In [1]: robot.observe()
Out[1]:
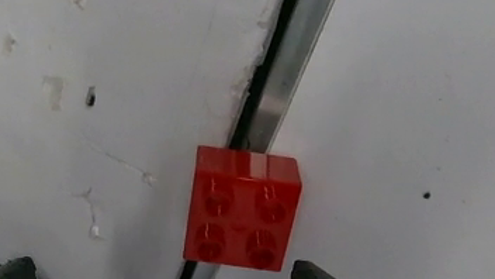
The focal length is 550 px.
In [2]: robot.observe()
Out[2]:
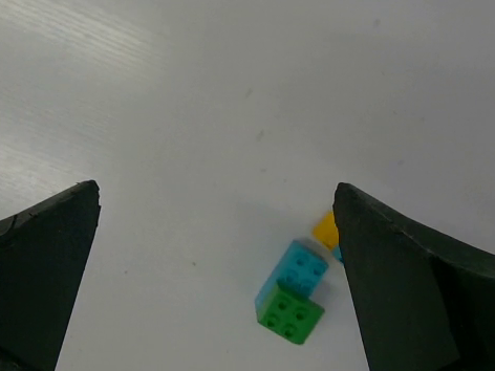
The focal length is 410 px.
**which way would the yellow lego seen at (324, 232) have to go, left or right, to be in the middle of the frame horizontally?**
left

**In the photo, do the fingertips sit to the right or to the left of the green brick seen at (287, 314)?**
left

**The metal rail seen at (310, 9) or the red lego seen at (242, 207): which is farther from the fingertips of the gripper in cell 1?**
metal rail

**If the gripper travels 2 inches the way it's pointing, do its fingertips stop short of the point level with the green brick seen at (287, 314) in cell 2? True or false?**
False.

